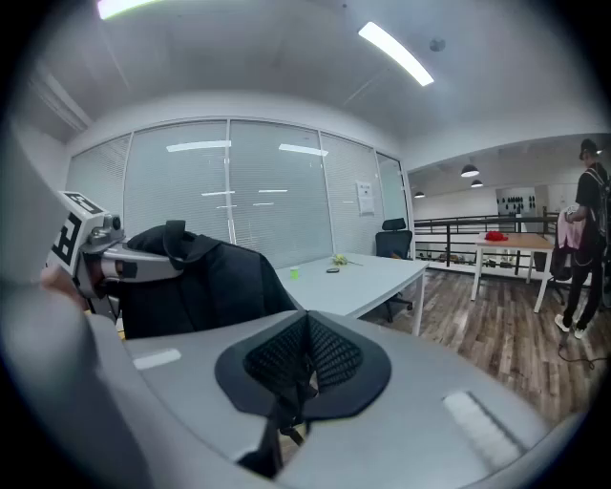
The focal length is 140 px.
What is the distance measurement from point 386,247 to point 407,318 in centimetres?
95.7

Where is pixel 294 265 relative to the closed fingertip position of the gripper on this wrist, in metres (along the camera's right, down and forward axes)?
(-0.133, 0.215, 1.449)

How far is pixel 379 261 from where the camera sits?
4.055 ft

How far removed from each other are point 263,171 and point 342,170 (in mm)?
1071

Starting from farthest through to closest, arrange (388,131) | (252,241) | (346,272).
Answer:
(388,131) → (252,241) → (346,272)

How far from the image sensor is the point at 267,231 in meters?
1.428

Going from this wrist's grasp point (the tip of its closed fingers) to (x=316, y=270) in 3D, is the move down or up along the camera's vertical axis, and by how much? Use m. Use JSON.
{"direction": "down", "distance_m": 0.210}

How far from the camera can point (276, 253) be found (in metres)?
1.467

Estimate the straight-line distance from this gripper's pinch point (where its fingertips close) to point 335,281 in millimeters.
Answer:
878

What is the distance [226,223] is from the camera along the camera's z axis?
4.111ft

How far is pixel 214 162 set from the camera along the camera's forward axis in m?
1.170

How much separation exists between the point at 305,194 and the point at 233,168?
819 millimetres

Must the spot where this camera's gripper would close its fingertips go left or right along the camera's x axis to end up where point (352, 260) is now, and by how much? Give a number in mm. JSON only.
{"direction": "right", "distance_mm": 468}

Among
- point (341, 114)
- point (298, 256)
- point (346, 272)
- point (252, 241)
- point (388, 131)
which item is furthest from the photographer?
point (388, 131)

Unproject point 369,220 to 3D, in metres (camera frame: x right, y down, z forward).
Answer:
(0.946, -0.308, 2.068)

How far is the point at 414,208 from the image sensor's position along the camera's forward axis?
356.5 centimetres

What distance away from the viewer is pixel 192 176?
108.5 centimetres

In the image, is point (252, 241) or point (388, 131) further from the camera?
point (388, 131)

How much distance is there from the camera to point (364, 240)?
6.605 feet

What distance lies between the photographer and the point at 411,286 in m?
2.052

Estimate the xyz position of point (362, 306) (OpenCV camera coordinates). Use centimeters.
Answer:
(24.5, 29.2, 58.7)

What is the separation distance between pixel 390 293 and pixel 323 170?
1564 millimetres

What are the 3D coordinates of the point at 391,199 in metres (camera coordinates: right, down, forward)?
(1.577, -0.772, 2.415)

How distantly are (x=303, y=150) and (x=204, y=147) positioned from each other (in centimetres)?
108.9

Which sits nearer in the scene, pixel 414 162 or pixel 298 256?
pixel 298 256

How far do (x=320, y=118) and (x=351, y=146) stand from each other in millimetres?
624

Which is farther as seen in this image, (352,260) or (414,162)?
(414,162)
